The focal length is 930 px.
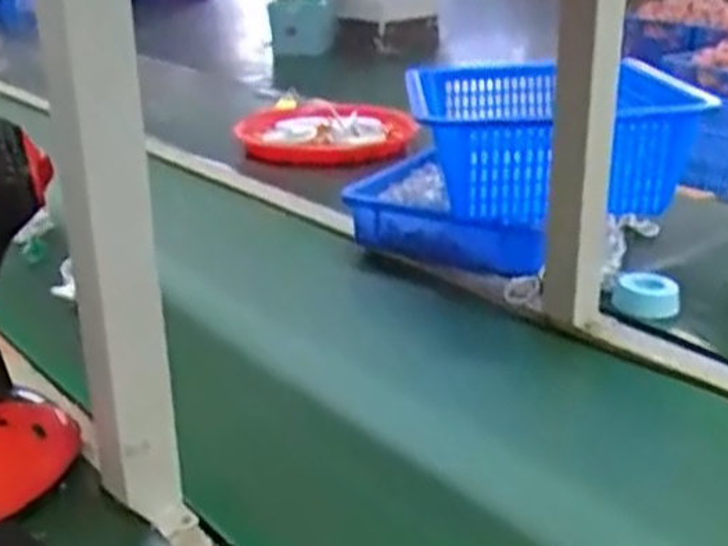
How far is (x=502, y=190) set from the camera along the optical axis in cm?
88.4

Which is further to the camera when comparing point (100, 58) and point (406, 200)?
point (406, 200)

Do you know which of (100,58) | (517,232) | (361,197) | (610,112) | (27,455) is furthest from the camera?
(361,197)

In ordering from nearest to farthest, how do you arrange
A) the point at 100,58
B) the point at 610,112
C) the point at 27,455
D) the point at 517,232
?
the point at 100,58
the point at 27,455
the point at 610,112
the point at 517,232

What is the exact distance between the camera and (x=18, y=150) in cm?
56.3

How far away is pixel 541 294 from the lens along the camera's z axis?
882mm

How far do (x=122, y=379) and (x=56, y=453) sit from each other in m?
0.123

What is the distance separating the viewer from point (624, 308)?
0.850 metres

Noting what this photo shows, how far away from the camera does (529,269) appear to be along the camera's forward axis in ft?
3.064

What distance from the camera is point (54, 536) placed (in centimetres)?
60.5

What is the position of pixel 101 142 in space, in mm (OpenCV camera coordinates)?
(-132, -66, 469)

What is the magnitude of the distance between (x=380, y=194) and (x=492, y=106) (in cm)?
19.1

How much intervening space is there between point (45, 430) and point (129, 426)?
8.4 cm

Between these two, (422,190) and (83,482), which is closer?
(83,482)

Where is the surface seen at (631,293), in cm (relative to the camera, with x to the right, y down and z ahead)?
(24.3, 1.8, 84.4)

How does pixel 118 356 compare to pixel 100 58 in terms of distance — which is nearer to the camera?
pixel 100 58

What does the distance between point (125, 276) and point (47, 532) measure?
200mm

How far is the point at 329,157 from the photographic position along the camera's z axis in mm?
1346

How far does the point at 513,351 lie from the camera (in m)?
0.915

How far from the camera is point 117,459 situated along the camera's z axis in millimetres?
587

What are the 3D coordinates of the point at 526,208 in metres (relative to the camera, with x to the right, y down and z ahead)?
(0.156, -0.062, 0.893)

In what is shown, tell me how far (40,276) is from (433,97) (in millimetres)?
514

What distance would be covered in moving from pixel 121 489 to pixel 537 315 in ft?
1.439
